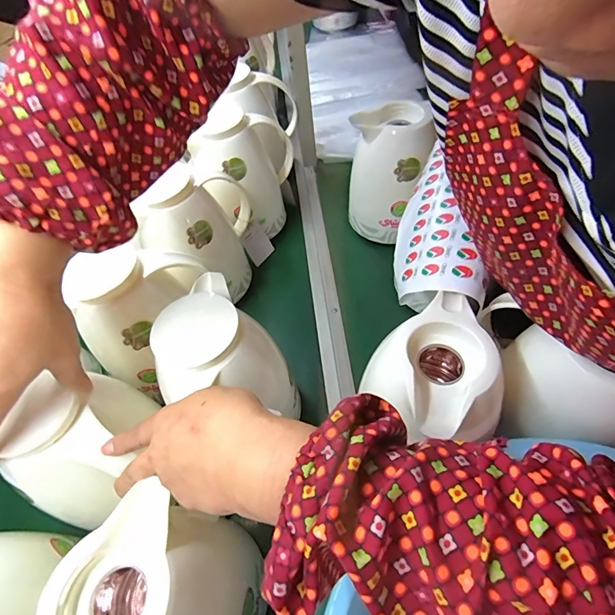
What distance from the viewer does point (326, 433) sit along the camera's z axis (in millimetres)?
212

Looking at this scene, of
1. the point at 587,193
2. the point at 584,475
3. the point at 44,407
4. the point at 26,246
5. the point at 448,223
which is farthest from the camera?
the point at 448,223

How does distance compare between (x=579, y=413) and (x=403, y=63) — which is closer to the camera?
(x=579, y=413)

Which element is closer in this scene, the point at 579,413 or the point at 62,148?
the point at 62,148

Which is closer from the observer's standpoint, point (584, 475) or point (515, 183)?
point (584, 475)

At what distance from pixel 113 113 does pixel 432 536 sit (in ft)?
1.011

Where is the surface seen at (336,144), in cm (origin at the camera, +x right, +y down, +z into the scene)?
(6.6, -37.2, 87.8)

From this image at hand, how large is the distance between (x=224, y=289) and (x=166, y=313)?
0.208ft

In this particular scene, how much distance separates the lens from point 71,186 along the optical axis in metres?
0.247

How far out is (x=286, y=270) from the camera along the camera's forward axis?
0.704 m

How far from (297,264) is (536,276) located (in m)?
0.452

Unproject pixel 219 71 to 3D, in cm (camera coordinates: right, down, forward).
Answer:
(-7.0, -18.6, 30.4)

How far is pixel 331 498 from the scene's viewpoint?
0.186 meters

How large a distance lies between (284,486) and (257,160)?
56.9cm

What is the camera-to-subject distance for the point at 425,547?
7.00 inches

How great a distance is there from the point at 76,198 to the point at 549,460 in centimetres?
32.2

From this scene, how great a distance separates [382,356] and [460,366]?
0.073 meters

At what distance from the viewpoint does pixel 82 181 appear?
0.248 metres

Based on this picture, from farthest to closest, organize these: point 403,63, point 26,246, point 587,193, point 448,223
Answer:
point 403,63 > point 448,223 > point 26,246 > point 587,193

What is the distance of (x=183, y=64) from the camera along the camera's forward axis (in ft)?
0.824

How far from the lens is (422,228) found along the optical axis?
0.448 m

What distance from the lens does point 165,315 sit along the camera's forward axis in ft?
1.227

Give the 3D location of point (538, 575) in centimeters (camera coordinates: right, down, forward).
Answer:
(9.7, 11.2, 16.1)
